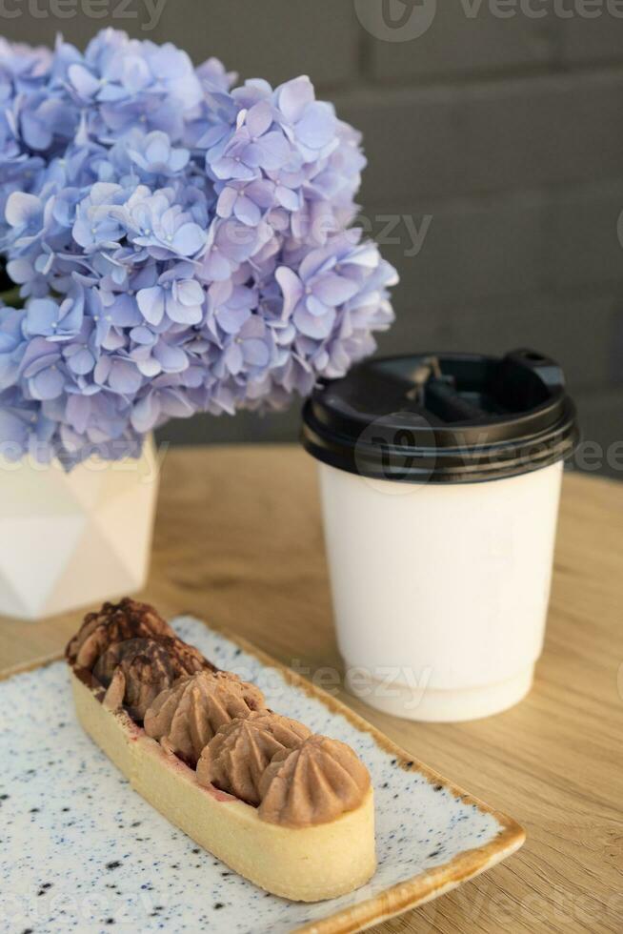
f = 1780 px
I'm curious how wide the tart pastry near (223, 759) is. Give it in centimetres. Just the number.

4.3

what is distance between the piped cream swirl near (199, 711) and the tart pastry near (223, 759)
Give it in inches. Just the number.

0.9

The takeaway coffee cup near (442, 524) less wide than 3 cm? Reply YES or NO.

NO

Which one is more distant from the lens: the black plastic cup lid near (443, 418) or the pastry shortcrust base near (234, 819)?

black plastic cup lid

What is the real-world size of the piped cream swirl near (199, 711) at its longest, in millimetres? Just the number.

35

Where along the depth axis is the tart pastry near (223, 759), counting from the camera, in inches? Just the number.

20.1

